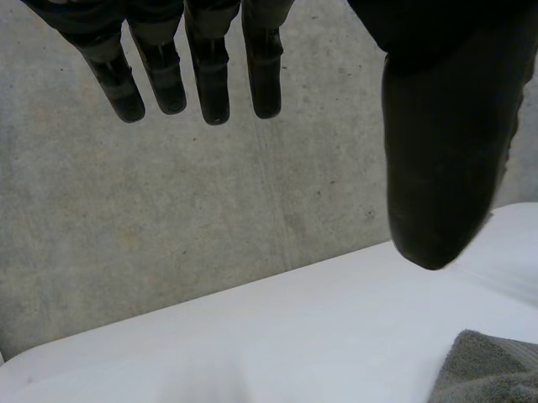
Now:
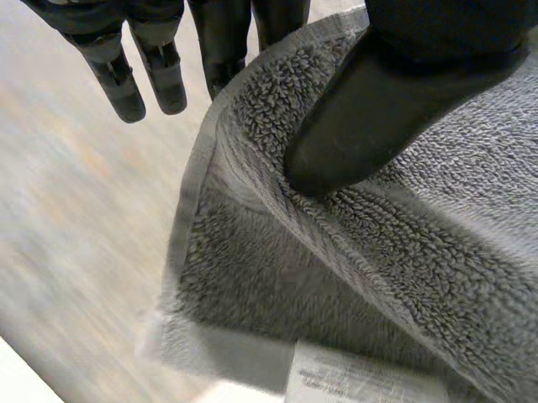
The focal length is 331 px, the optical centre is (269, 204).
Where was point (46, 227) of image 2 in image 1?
[25, 128]
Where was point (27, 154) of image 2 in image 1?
[36, 62]
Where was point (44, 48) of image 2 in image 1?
out of view
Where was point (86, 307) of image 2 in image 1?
[28, 209]
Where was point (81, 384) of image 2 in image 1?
out of view
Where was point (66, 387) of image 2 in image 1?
out of view
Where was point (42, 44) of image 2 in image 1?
out of view
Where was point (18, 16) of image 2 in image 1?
out of view
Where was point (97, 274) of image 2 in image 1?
[50, 186]
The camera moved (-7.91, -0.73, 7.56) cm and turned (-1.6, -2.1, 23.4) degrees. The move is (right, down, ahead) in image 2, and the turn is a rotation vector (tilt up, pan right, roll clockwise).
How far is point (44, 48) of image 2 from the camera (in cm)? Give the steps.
Same point in image 1: out of view, so can't triangulate
Depth ≈ 50.9 cm
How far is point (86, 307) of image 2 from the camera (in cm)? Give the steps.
Same point in image 1: (28, 209)
Lens distortion: small
Without the rotation = (28, 209) rotated by (1.6, 2.1, -23.4) degrees = (66, 290)
Parallax in x = 66 − 86 = -20 px
Pixels from centre = 66 − 269 = -203 px
Depth = (focal length × move right − pixels from centre × move ahead) / parallax = (331 × (-7.91) − (-203) × 7.56) / (-20) = (-2618.21 − (-1534.68)) / (-20) = -1083.53 / (-20) = 54.2 cm
